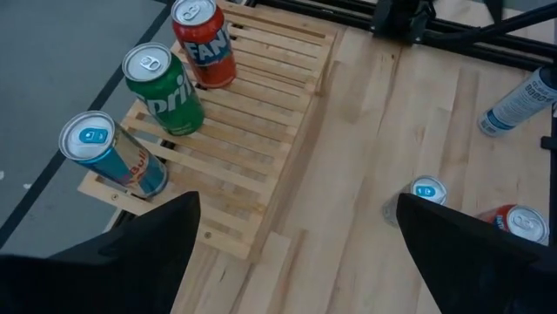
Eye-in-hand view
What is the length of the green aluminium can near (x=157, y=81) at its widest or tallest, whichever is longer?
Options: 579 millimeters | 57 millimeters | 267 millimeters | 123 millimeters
123 millimeters

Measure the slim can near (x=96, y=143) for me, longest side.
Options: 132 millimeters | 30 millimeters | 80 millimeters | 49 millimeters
132 millimeters

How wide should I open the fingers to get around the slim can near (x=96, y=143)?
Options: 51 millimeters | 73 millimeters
51 millimeters

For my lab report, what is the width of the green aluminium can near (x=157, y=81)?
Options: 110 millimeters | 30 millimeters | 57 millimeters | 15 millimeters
57 millimeters

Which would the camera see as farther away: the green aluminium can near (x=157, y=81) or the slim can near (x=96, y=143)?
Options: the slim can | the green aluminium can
the green aluminium can

